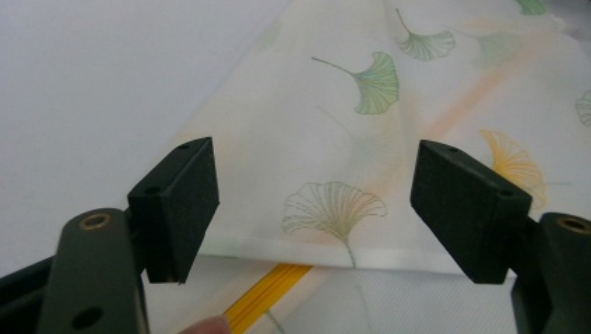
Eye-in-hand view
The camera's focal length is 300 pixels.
quick q: the spot at (451,178) farther from cam than the spot at (512,67)? Reply YES or NO. NO
Depth estimate for the spot at (404,18), please. No need to be exact. Looks like 26 centimetres.
How far away does the spot at (10,148) sit from the point where this was shot? No need to be exact. Around 18 centimetres.
Okay, the spot at (295,63) versus the spot at (316,141): which one's closer to the camera? The spot at (316,141) is nearer the lens.
Depth estimate for the spot at (208,134), please. No need to be exact. Approximately 18 centimetres.
Using depth, how far is the spot at (10,148) from the spot at (512,67)? No need to be exact. My estimate is 35 centimetres.
Work out how far the spot at (404,18) is from the spot at (208,134). No need to be exact. approx 20 centimetres
